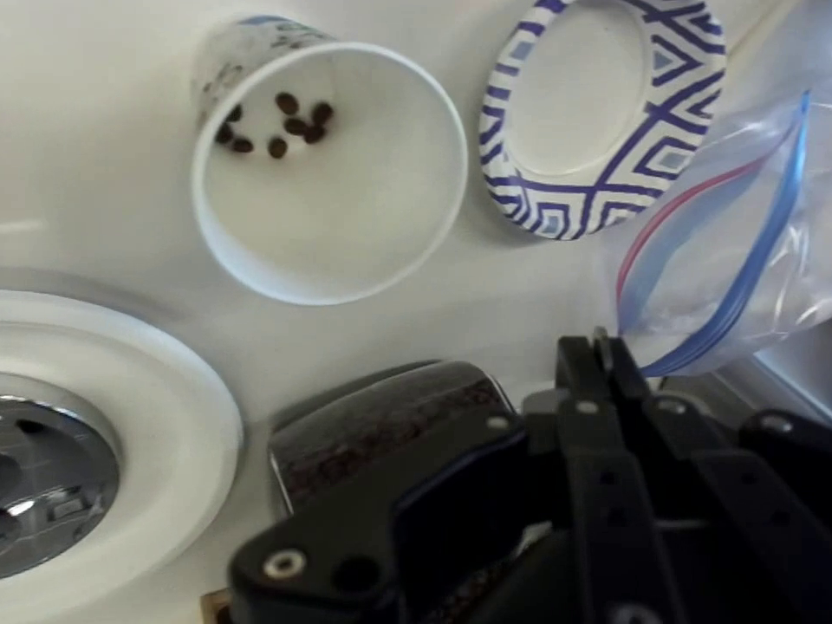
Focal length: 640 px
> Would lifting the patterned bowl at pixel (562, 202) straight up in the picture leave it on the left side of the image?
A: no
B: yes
A
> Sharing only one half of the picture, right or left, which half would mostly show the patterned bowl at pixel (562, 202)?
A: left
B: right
B
